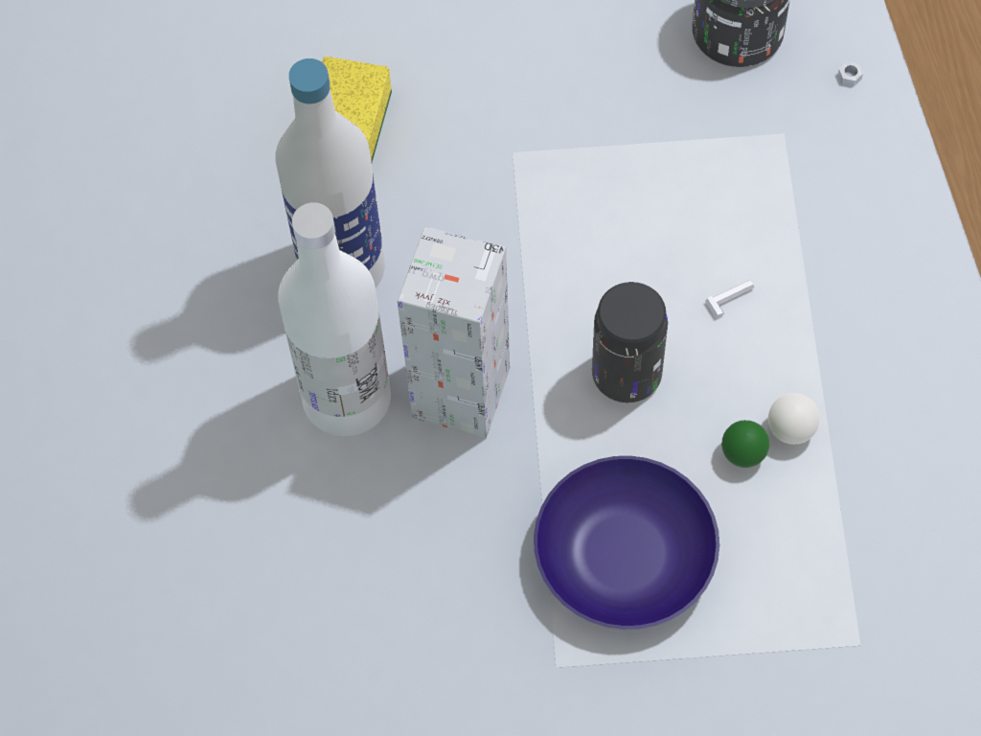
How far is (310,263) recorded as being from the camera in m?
1.603

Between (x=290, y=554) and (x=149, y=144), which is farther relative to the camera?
(x=149, y=144)

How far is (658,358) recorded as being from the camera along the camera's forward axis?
1.778 m

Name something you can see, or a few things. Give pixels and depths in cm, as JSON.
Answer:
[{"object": "box", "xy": [455, 331], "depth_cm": 165.7}]

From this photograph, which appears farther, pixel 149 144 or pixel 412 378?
pixel 149 144

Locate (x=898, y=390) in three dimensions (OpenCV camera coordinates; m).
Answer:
(0.347, 0.019, 1.836)

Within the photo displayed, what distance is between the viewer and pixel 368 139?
1.911 m

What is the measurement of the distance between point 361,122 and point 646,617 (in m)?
0.516

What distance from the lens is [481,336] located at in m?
1.655

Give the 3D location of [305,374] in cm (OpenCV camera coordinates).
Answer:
(-14.9, 0.5, 173.9)

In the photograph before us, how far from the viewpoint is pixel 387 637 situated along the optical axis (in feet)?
5.740

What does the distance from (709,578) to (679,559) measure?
0.135ft

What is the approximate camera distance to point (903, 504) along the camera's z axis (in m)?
1.790

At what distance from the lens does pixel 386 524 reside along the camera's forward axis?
1.792 metres

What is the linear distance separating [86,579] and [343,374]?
0.279 meters

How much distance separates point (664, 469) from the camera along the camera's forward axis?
5.831 ft

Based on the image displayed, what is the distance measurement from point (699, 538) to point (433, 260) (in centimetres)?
32.7

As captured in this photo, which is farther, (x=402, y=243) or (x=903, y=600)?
(x=402, y=243)
